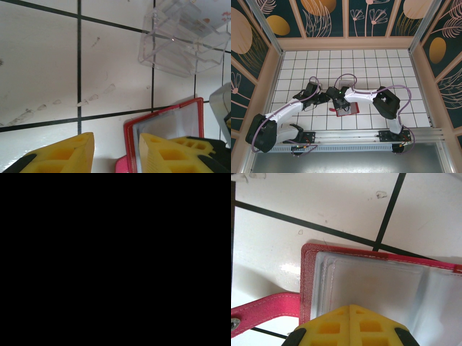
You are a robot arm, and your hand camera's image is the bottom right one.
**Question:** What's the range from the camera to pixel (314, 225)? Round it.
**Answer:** The distance between the lens and pixel (314, 225) is 9 cm.

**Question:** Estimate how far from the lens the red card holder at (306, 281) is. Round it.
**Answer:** Looking through the camera, the red card holder at (306, 281) is about 10 cm away.

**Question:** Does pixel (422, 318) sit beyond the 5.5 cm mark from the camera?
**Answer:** yes

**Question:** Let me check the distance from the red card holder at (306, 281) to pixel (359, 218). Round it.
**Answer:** From the red card holder at (306, 281) to pixel (359, 218) it is 6 cm.

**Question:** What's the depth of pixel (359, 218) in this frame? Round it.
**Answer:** From the viewpoint of this photo, pixel (359, 218) is 9 cm away.

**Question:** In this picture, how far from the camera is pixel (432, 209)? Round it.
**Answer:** The depth of pixel (432, 209) is 9 cm.

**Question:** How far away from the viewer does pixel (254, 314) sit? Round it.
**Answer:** The camera depth at pixel (254, 314) is 10 cm.

